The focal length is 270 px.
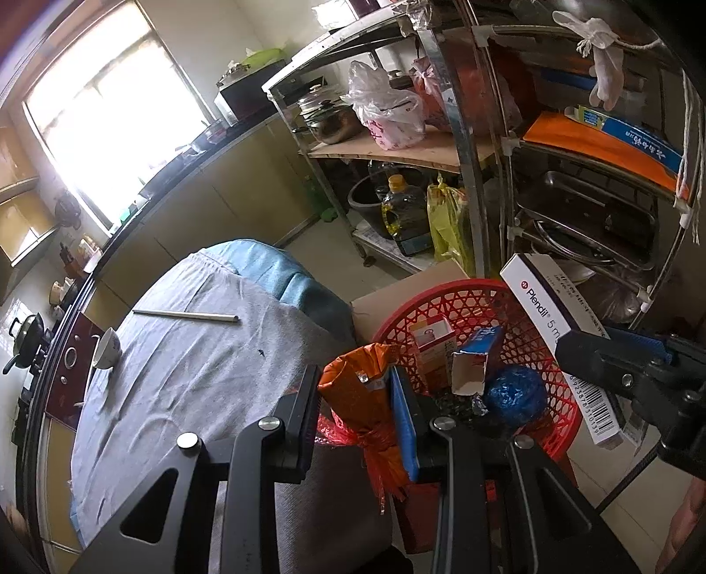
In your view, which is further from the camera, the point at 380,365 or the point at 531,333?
the point at 531,333

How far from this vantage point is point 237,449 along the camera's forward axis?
2.53 inches

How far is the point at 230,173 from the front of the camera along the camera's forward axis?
3.951 ft

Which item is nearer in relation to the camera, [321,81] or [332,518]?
[332,518]

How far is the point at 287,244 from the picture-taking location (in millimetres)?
1603

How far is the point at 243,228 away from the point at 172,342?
1.156 meters

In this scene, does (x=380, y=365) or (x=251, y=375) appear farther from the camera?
(x=251, y=375)

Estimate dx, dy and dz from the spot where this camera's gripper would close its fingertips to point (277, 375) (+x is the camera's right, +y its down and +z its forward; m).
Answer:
(-0.072, 0.035, 0.118)

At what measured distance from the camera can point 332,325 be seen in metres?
0.305

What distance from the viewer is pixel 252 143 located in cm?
118.1

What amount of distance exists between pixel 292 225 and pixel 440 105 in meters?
1.274

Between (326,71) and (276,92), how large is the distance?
0.700m

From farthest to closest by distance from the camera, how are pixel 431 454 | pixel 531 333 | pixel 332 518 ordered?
1. pixel 531 333
2. pixel 332 518
3. pixel 431 454

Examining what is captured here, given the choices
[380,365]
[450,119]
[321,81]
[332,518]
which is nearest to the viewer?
[380,365]

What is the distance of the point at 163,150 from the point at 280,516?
2.135 m

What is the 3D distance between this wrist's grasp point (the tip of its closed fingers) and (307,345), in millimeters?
129

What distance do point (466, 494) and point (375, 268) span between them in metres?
1.161

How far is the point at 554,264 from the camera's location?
12.1cm

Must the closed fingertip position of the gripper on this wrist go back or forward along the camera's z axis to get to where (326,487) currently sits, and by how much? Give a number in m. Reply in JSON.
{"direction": "forward", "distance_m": 0.053}

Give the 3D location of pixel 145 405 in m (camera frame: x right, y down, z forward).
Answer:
(-0.339, 0.168, 0.324)

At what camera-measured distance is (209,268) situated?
49.0 centimetres

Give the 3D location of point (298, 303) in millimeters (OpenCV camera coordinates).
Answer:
(-58, 1, 292)

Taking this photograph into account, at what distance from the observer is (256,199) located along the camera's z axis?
1.350m

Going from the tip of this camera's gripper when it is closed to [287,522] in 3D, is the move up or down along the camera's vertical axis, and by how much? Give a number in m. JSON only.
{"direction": "down", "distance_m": 0.139}

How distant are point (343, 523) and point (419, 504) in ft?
0.496

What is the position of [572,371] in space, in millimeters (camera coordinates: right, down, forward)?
(92, 29, 83)

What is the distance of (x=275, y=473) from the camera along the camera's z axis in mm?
66
